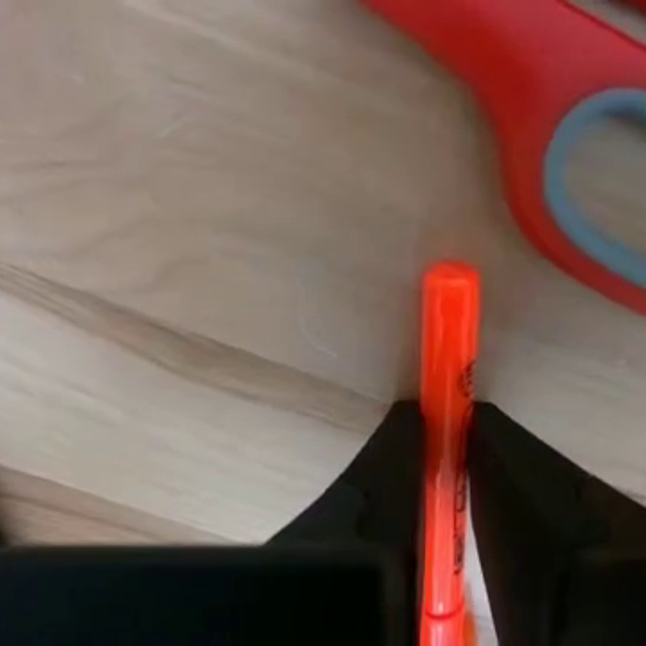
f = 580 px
Query: How much space is there between your fingertips and the orange pen at pixel (447, 447)?
Result: The gap between the jaw tips and the orange pen at pixel (447, 447) is about 1.3 centimetres.
